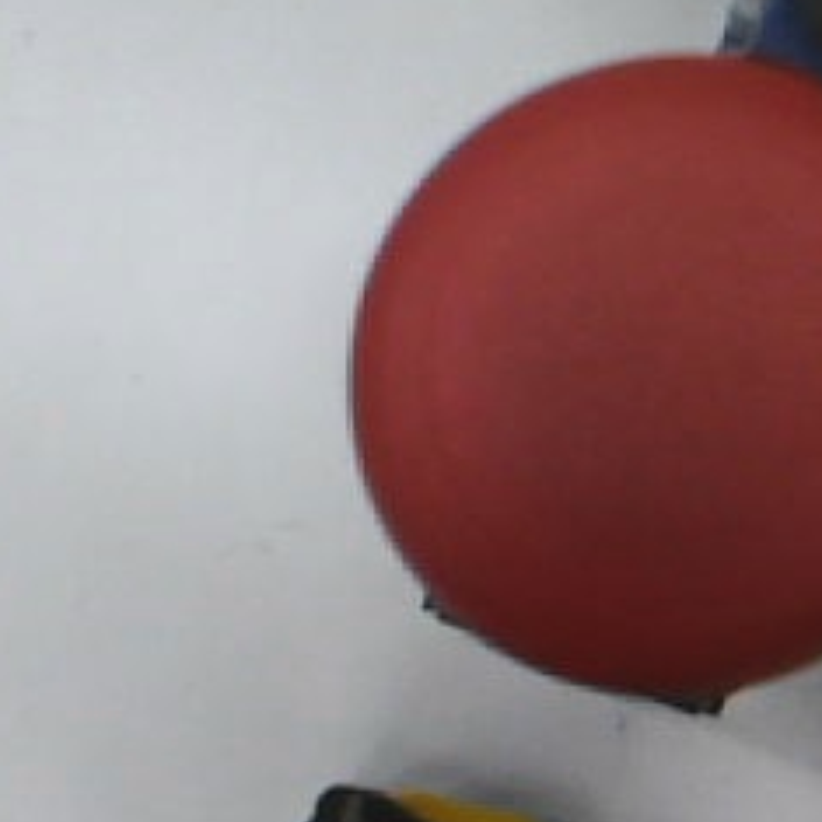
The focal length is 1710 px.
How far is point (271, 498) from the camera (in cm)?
18.1
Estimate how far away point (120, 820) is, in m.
0.182
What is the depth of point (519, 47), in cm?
17.8
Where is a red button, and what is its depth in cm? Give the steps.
Position in the image: (676, 334)
Edges: (560, 86), (792, 664)
Size in pixels = sqrt((792 - 560)**2 + (664 - 86)**2) = 623 px
Physical size ~ 3.7 cm
Distance from the camera = focal length * physical size / size in pixels = 1710 * 3.7 / 623 = 10.2 cm
